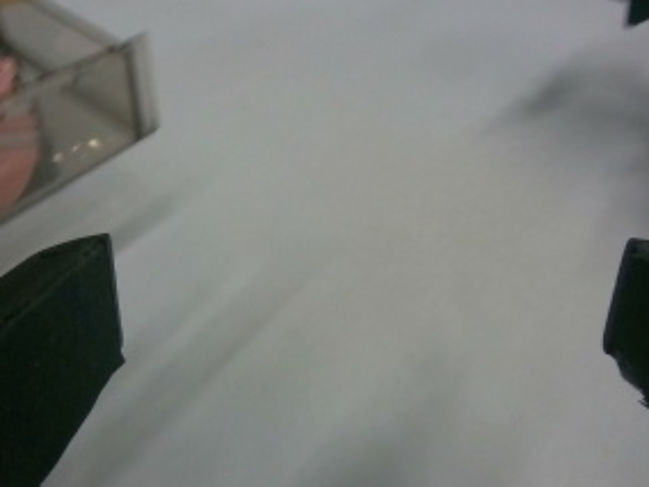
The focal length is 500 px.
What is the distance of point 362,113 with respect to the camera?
0.937ft

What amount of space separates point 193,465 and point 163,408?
21 mm

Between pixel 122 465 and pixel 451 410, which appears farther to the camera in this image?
pixel 451 410

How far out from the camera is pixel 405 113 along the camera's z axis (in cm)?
29.0

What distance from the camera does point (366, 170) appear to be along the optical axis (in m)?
0.252

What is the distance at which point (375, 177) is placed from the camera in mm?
249

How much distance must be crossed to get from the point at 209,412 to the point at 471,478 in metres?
0.086

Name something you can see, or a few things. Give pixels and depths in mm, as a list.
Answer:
- box (122,74): 125 mm

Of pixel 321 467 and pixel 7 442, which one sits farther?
pixel 321 467

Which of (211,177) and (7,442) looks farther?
(211,177)

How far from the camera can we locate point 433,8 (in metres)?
0.393

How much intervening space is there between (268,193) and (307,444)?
117 millimetres

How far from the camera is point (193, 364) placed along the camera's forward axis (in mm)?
171

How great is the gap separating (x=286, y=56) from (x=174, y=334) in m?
0.212

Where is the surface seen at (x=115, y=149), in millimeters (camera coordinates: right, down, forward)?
(-59, -27, 139)

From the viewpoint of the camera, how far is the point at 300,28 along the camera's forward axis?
1.142ft

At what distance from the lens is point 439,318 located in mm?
196

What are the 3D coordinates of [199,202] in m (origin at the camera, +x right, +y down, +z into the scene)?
(-0.057, -0.019, 0.224)
